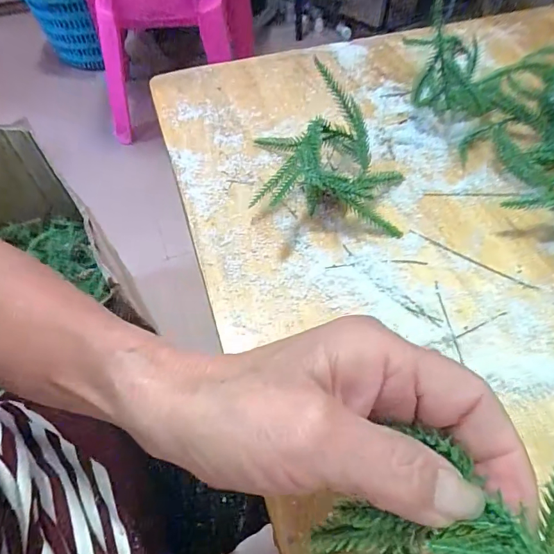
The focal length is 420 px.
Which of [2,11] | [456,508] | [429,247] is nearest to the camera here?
[456,508]

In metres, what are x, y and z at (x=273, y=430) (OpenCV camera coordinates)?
(-0.001, 0.044, 0.119)

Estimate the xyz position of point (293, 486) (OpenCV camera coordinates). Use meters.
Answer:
(0.005, 0.060, 0.119)

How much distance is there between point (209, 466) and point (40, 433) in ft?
0.798

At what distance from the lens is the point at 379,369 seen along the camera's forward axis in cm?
13.4

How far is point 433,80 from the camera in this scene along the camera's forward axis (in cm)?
35.1

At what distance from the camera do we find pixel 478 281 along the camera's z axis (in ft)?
0.953

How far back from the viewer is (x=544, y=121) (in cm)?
36.4

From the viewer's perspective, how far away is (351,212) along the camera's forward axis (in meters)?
0.316

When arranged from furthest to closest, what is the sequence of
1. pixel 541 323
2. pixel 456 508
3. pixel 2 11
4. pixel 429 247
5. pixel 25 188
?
1. pixel 2 11
2. pixel 25 188
3. pixel 429 247
4. pixel 541 323
5. pixel 456 508

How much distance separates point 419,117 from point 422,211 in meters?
0.120

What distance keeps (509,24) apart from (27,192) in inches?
34.24

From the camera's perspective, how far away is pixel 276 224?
0.324 metres

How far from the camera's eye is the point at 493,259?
301 mm

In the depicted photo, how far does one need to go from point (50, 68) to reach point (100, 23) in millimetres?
718

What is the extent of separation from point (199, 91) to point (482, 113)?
27.6 centimetres

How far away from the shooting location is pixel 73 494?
0.272m

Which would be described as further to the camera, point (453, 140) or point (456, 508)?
point (453, 140)

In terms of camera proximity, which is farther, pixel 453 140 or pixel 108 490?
pixel 453 140

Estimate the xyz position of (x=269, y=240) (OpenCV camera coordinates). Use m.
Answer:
(-0.006, -0.028, 0.314)

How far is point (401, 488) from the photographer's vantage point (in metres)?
0.117

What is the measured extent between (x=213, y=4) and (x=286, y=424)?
1.613m

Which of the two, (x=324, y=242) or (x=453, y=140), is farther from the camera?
(x=453, y=140)
